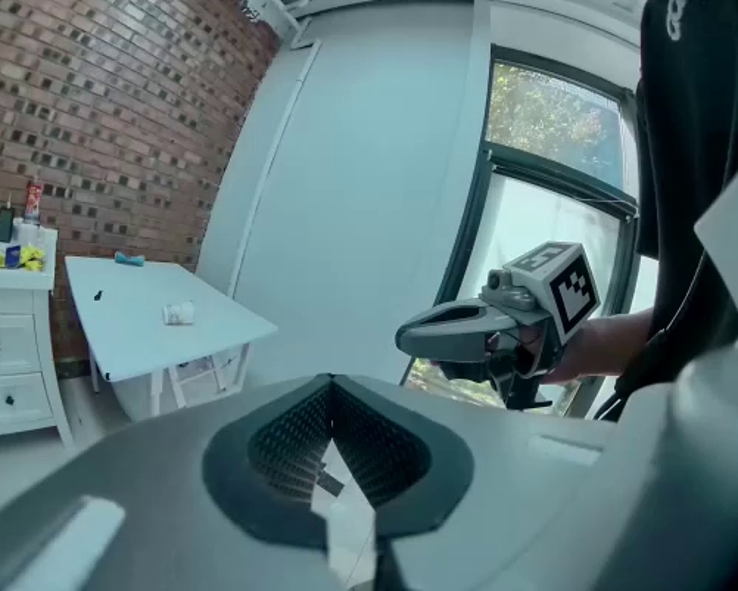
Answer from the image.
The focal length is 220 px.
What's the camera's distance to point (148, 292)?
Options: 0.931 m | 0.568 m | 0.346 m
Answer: 0.568 m
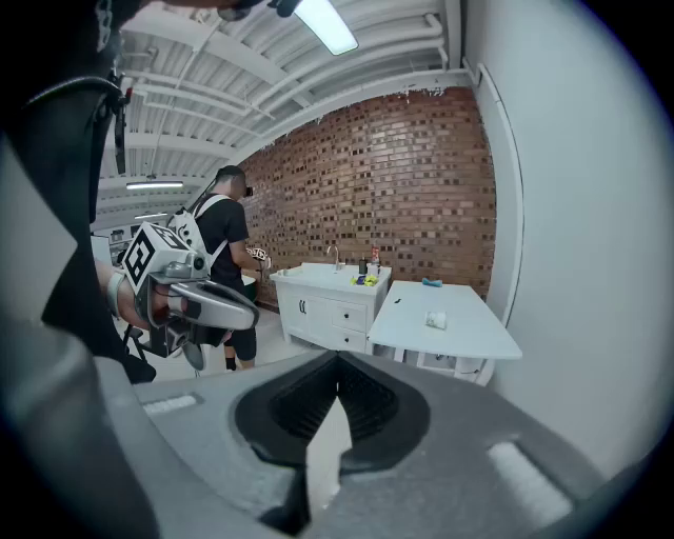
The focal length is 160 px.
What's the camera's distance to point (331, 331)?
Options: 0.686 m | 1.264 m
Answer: 1.264 m
